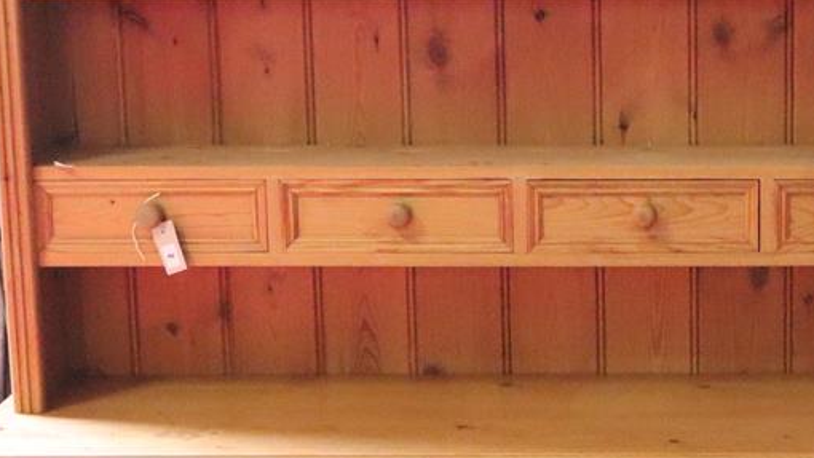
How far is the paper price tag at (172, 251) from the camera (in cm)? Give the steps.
Edges: (160, 221), (178, 275)
True span ≈ 7.9 cm
Span in the image = sqrt((178 - 160)^2 + (275 - 221)^2) = 57 px
Focal length ≈ 1880 px
Distance = focal length * true span / span in the image = 1880 * 7.9 / 57 = 260.6 cm
